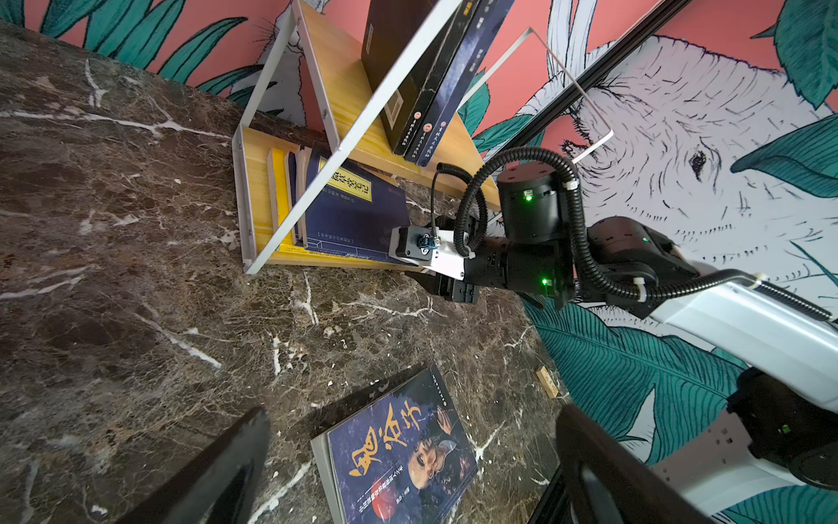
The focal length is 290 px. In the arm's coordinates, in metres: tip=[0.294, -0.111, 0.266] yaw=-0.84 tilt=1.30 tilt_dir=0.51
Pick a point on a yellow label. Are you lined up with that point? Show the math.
Yellow label: pixel (345, 180)
Going straight down, the gripper lands at: (209, 504)
Offset right in the image ≈ 0.015 m
Offset up in the image ≈ 0.332 m
Image right, in the arm's axes = (cos(yaw), sin(yaw)) = (cos(-0.84), sin(-0.84)) = (0.667, -0.745)
Image up, in the arm's axes = (-sin(yaw), cos(yaw)) = (0.745, 0.667)
Move = offset right × image right + offset up × image up = 0.015 × (0.667, -0.745) + 0.332 × (0.745, 0.667) = (0.257, 0.210) m
Target = tip + move = (0.294, -0.111) + (0.257, 0.210) = (0.551, 0.099) m
Distance to move = √(0.257² + 0.210²) = 0.332 m
Lined up (within 0.02 m)? 0.332 ≥ 0.02, so no
